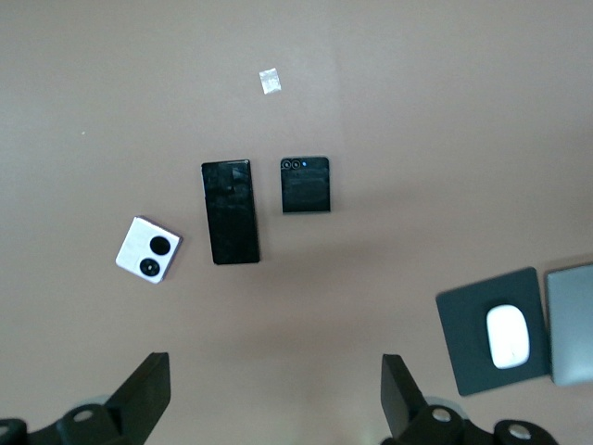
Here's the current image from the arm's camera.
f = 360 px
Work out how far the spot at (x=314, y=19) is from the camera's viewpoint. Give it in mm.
471 mm
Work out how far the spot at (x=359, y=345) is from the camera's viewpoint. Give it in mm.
599 mm
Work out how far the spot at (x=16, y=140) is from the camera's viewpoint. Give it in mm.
515 mm
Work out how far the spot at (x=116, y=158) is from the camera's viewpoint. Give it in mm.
522 mm
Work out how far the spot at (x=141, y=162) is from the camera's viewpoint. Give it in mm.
523 mm
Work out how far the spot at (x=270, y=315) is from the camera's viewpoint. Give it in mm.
587 mm
